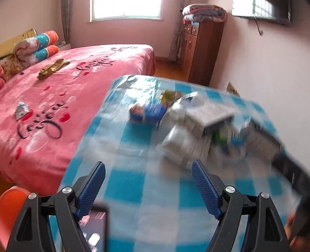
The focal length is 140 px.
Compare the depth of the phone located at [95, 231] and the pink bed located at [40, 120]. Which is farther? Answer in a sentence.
Of the phone located at [95, 231] and the pink bed located at [40, 120], the more remote from the camera is the pink bed.
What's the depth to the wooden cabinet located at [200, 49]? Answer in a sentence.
The wooden cabinet located at [200, 49] sits 133.9 centimeters from the camera.
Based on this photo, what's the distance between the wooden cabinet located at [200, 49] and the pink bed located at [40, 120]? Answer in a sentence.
Between the wooden cabinet located at [200, 49] and the pink bed located at [40, 120], the distance is 163.8 centimeters.
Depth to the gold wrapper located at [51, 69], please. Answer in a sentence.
The range from the camera to the gold wrapper located at [51, 69] is 75.3 centimeters.
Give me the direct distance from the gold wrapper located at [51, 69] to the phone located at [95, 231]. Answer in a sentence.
The real-world distance between the gold wrapper located at [51, 69] and the phone located at [95, 231] is approximately 112.7 centimeters.
